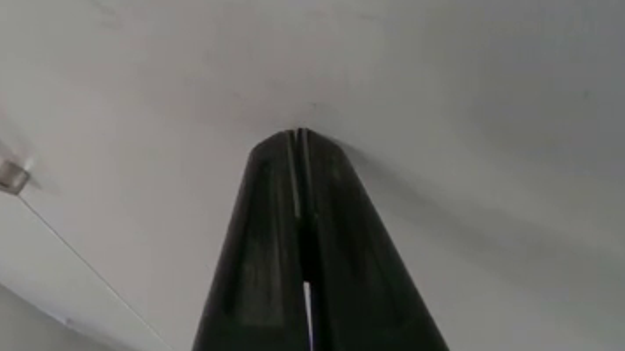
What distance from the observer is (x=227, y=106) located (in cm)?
14.7

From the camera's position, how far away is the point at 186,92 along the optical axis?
0.150 meters

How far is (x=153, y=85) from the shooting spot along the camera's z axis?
6.07 inches

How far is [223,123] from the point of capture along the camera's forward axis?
0.155m

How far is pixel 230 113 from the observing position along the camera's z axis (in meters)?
0.149
